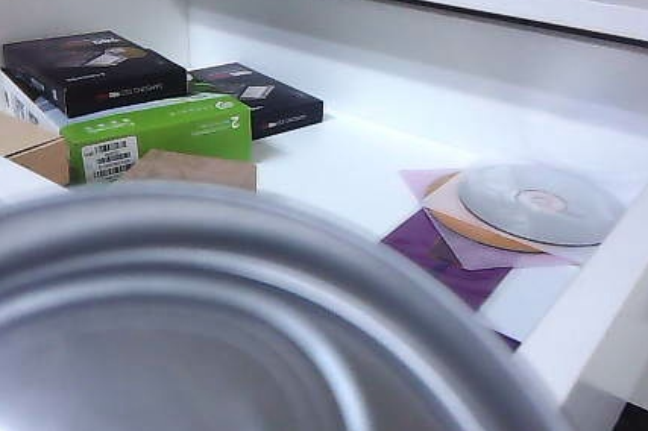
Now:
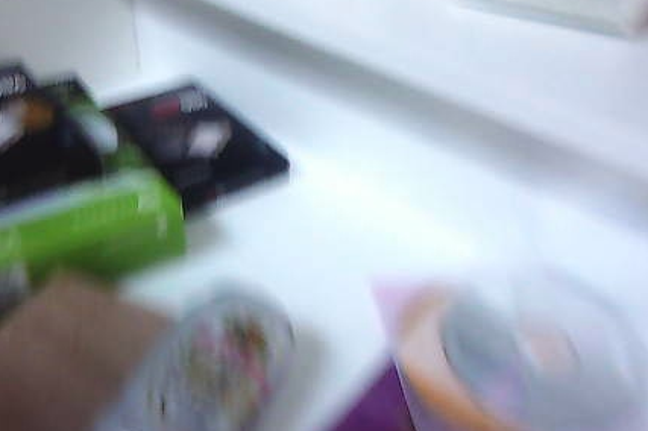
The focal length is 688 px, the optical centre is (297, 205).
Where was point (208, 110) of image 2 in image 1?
[253, 75]
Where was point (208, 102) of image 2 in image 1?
[252, 71]
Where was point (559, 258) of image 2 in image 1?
[542, 145]
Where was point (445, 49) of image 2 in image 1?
out of view
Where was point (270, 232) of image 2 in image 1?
[313, 148]
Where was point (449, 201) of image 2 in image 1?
[453, 116]
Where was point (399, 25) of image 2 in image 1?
out of view
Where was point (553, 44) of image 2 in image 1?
out of view
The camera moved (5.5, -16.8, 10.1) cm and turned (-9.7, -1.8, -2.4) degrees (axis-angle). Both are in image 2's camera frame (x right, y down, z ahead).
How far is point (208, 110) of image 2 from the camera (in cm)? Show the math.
Same point in image 1: (253, 75)
Lens distortion: small
Corrected for the turn = (253, 75) rotated by (9.7, 1.8, 2.4) degrees = (281, -52)
Parallax in y = -52 - 110 = -162 px
Pixels from centre = -52 - 205 = -257 px
Depth = (focal length × move down - pixels from centre × move ahead) / parallax = (688 × (-16.8) - (-257) × 10.1) / (-162) = (-11558.4 - (-2595.7)) / (-162) = -8962.7 / (-162) = 55.3 cm
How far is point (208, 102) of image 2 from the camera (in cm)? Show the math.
Same point in image 1: (252, 71)
Lens distortion: small
Corrected for the turn = (252, 71) rotated by (9.7, 1.8, 2.4) degrees = (280, -56)
Parallax in y = -56 - 102 = -158 px
Pixels from centre = -56 - 205 = -261 px
Depth = (focal length × move down - pixels from centre × move ahead) / parallax = (688 × (-16.8) - (-261) × 10.1) / (-158) = (-11558.4 - (-2636.1)) / (-158) = -8922.3 / (-158) = 56.5 cm
